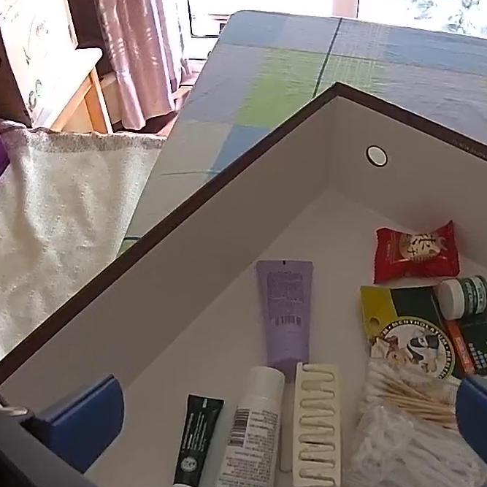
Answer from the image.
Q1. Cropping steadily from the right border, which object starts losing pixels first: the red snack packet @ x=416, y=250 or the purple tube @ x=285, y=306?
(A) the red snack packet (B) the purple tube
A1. (A) the red snack packet

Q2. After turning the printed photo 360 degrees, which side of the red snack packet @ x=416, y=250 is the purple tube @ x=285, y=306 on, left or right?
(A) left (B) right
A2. (A) left

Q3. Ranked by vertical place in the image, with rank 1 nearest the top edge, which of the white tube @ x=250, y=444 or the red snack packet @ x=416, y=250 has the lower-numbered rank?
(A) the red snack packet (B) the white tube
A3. (A) the red snack packet

